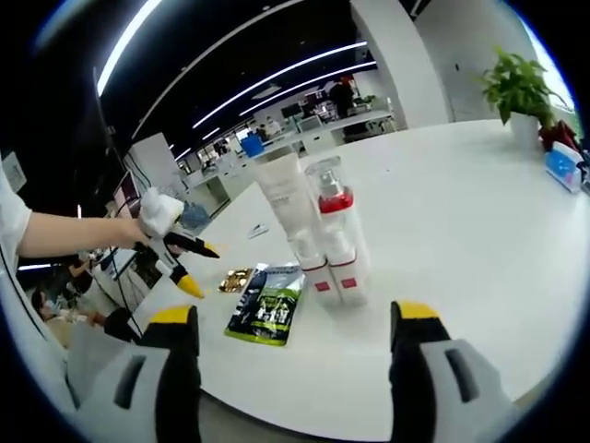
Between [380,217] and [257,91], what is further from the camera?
[257,91]

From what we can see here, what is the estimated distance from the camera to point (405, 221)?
301 mm

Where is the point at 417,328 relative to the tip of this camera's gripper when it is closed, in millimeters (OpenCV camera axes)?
(50, -2, -57)

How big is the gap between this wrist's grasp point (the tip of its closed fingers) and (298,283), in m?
0.17

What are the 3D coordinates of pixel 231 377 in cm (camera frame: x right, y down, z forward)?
(-7.9, 20.1, 17.9)

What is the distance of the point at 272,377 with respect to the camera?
16.7cm

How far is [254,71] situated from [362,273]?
15.226 ft

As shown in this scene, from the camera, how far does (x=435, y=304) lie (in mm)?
161

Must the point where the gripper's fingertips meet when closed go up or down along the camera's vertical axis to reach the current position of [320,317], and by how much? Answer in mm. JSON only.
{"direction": "down", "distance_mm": 67}

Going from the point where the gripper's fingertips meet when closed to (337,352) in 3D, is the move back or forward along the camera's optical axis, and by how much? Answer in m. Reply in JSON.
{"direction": "forward", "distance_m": 0.044}

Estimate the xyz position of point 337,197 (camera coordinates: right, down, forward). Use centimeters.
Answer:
(4.5, -2.3, 19.4)

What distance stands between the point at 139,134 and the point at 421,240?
16.949 feet

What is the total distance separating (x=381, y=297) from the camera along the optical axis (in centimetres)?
20.8

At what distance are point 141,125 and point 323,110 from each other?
13.397 ft

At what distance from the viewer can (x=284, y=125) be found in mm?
4957

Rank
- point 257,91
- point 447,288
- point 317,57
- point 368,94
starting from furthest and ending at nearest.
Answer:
1. point 257,91
2. point 368,94
3. point 317,57
4. point 447,288

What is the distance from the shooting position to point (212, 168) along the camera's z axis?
344.2 cm

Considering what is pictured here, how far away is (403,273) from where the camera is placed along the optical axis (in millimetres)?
221

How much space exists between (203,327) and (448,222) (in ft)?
1.50

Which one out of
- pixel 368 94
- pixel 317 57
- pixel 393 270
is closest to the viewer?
pixel 393 270

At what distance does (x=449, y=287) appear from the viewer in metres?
0.17

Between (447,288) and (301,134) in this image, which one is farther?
(301,134)

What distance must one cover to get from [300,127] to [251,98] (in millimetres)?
2538

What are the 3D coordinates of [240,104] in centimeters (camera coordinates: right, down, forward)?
(-154.3, -333.5, 472.3)

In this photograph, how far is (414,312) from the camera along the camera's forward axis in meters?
0.08

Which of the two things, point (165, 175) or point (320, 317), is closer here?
point (320, 317)

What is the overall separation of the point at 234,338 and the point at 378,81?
569.7 cm
